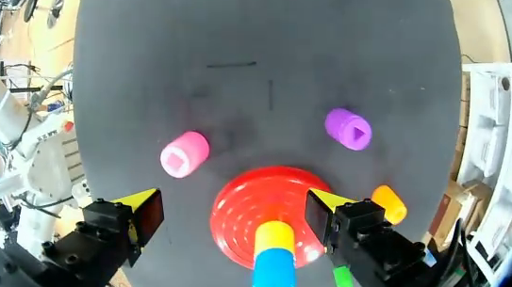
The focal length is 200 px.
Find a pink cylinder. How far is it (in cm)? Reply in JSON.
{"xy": [186, 152], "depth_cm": 18.8}
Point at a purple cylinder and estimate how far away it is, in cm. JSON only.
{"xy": [347, 128], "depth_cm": 16.3}
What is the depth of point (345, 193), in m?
0.219
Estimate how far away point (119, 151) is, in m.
0.266
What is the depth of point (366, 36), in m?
0.182
